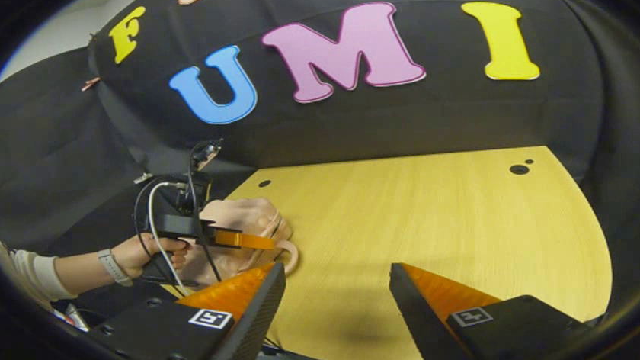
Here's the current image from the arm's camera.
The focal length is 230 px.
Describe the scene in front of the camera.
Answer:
A light wooden table stands in front of a dark backdrop decorated with big colourful letters. On the left, a person's hand holds a device with cables and an orange tip next to a soft pinkish-beige item on the table. Two black and orange gripper jaws reach in from the bottom of the view.
How far back from the lens is the black cloth wall @ (374, 118)? Use mm. A rough figure will do. Answer in a sentence.
Answer:
Relative to the camera, the black cloth wall @ (374, 118) sits at a depth of 648 millimetres.
Hey, which is nearer the camera, the table @ (435, 226) or point (248, 312)? Answer in a sentence.
Answer:
Depth-wise, of the table @ (435, 226) and point (248, 312), the nearer is point (248, 312).
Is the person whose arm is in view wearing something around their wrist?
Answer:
Yes, there is a pale band around their wrist.
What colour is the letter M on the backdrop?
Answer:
The letter M is pink with a purple edge.
Which is closest to the camera between point (184, 143) and point (230, 297)? Answer in a sentence.
Answer:
Measured from the camera, the closer of point (184, 143) and point (230, 297) is point (230, 297).
